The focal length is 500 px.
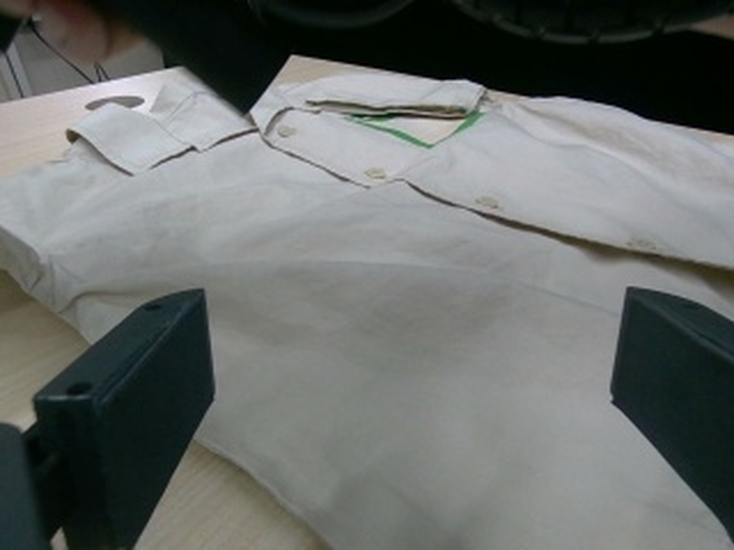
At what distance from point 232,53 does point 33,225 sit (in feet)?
0.611

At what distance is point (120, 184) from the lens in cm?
29.2

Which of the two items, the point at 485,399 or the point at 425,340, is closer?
the point at 485,399

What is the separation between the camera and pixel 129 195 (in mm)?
281

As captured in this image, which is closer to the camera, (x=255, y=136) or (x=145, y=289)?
(x=145, y=289)

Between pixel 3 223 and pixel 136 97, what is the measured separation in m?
0.263

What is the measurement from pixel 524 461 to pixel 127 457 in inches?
4.63

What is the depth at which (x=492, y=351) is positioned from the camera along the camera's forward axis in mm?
186

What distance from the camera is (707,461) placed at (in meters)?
0.075

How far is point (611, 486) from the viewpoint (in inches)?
5.57

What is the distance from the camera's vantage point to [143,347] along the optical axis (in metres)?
0.075

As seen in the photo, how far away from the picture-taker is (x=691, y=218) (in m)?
0.268

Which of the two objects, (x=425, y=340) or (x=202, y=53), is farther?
(x=425, y=340)

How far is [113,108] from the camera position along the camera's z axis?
1.128 ft

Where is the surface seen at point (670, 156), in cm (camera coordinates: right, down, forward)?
(20.5, -8.0, 33.2)

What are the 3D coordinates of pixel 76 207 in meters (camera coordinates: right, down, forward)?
(-0.157, -0.037, 0.269)
